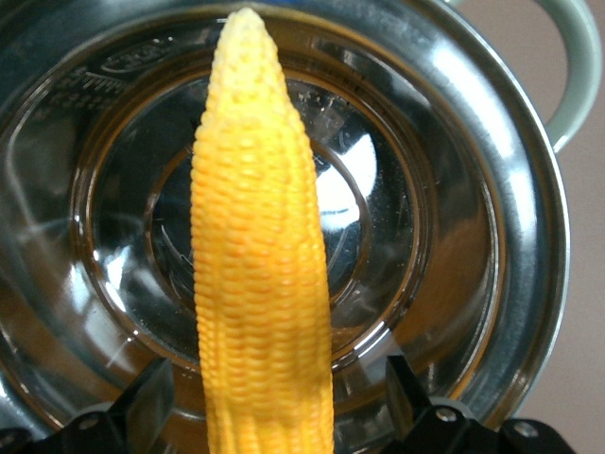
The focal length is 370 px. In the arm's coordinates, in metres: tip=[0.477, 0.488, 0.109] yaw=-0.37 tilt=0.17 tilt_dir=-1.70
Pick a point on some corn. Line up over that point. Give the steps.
Corn: at (260, 285)
Where the gripper would land: (280, 361)
Error right in the picture ≈ -0.005 m
Error up in the picture ≈ 0.048 m
Picture right, in the arm's axes = (cos(yaw), sin(yaw)) = (cos(-0.37), sin(-0.37)) = (0.932, -0.362)
Picture up, in the arm's axes = (-sin(yaw), cos(yaw)) = (0.362, 0.932)
Move = error right × picture right + error up × picture up = -0.005 × (0.932, -0.362) + 0.048 × (0.362, 0.932) = (0.013, 0.047) m
Goal = tip + move = (0.477, 0.488) + (0.013, 0.047) = (0.490, 0.535) m
Distance to move = √(0.013² + 0.047²) = 0.049 m
Lined up before the move (within 0.02 m)? 0.049 ≥ 0.02, so no
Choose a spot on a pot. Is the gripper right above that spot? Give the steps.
Pot: at (529, 237)
Where the gripper would land: (280, 361)
Error right in the picture ≈ 0.092 m
Error up in the picture ≈ 0.061 m
Picture right, in the arm's axes = (cos(yaw), sin(yaw)) = (cos(-0.37), sin(-0.37)) = (0.932, -0.362)
Picture up, in the arm's axes = (-sin(yaw), cos(yaw)) = (0.362, 0.932)
Move = error right × picture right + error up × picture up = 0.092 × (0.932, -0.362) + 0.061 × (0.362, 0.932) = (0.108, 0.024) m
Goal = tip + move = (0.477, 0.488) + (0.108, 0.024) = (0.585, 0.512) m
Distance to move = √(0.108² + 0.024²) = 0.111 m
Lined up (within 0.02 m)? 0.111 ≥ 0.02, so no
